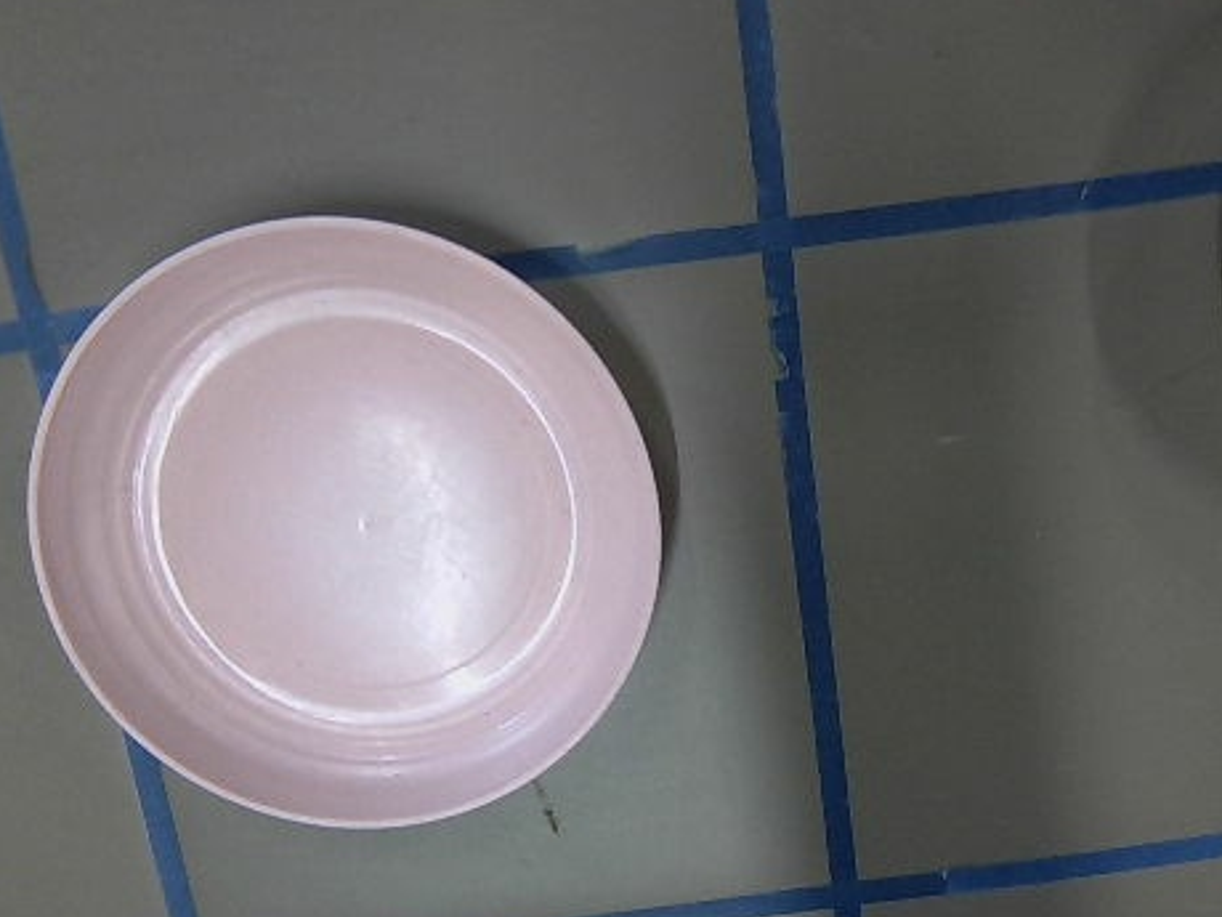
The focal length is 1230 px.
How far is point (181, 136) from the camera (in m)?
0.39
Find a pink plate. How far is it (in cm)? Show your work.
Pixel: (341, 498)
Edge pixels: (119, 297), (570, 748)
Span in the image = sqrt((570 - 119)^2 + (748 - 297)^2) = 638 px
Physical span: about 20.6 cm
Distance from the camera = focal length * physical span / span in the image = 1230 * 20.6 / 638 = 39.7 cm
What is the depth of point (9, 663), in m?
0.43
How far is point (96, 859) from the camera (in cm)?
45.0
